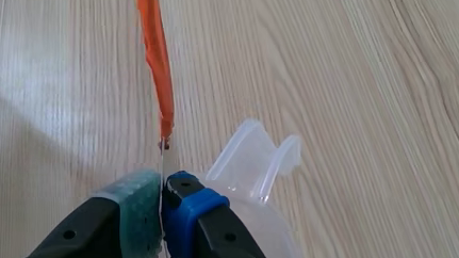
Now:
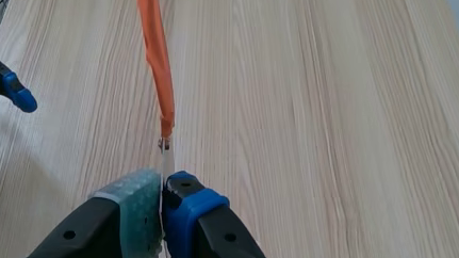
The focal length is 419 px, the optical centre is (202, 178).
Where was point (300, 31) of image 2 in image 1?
out of view
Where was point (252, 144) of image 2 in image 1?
[279, 21]
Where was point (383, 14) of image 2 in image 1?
out of view
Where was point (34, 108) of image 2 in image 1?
out of view
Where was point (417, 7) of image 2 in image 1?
out of view
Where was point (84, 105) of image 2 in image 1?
[63, 42]
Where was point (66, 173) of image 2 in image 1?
[57, 127]
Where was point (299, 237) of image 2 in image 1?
[373, 123]
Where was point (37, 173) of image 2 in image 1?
[25, 137]
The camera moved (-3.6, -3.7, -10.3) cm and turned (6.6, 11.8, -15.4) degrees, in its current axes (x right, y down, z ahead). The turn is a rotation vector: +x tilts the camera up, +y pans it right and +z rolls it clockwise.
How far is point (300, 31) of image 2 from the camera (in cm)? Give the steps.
Match in image 1: out of view, so can't triangulate
Estimated depth: about 54.4 cm
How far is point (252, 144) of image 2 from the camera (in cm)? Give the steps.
Match in image 1: (279, 21)
Lens distortion: small
With the camera's turn undone = (279, 21) rotated by (-6.6, -11.8, 15.4) degrees = (222, 90)
Parallax in y = 90 - 144 = -54 px
Pixels from centre = 90 - 178 = -88 px
Depth = (focal length * move down - pixels from centre * move ahead) / parallax = (419 * (-3.7) - (-88) * (-10.3)) / (-54) = (-1550.3 - 906.4) / (-54) = -2456.7 / (-54) = 45.5 cm
